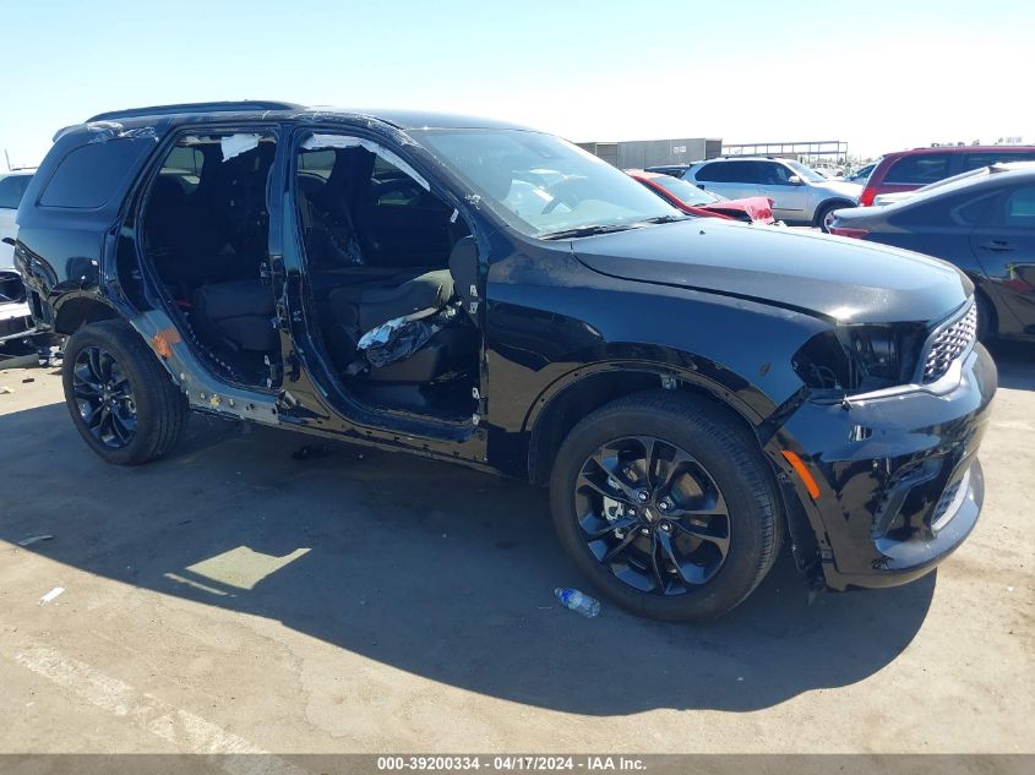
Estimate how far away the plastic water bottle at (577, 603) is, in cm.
320.4
